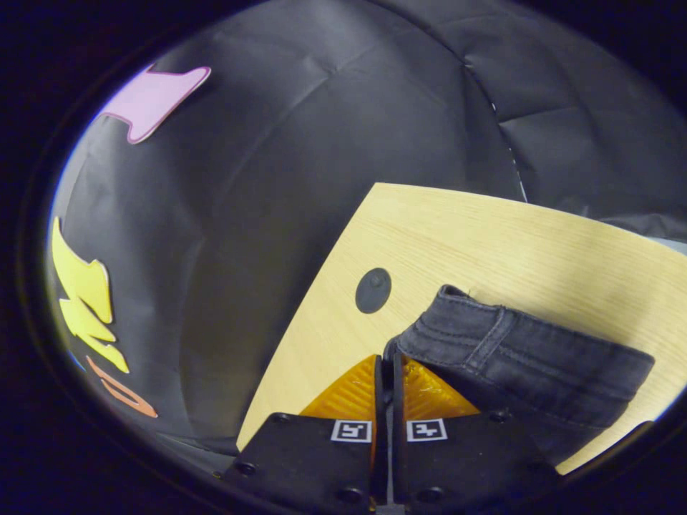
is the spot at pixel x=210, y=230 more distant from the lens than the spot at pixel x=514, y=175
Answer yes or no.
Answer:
no
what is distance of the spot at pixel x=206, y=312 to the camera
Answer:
about 0.301 m
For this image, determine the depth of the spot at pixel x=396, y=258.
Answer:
about 0.221 m
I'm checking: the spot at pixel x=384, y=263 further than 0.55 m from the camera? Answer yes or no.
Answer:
no
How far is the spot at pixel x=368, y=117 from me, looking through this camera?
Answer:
about 0.291 m
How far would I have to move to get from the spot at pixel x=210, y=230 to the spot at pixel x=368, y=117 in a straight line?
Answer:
about 0.291 m
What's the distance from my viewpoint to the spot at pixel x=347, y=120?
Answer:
about 0.285 m
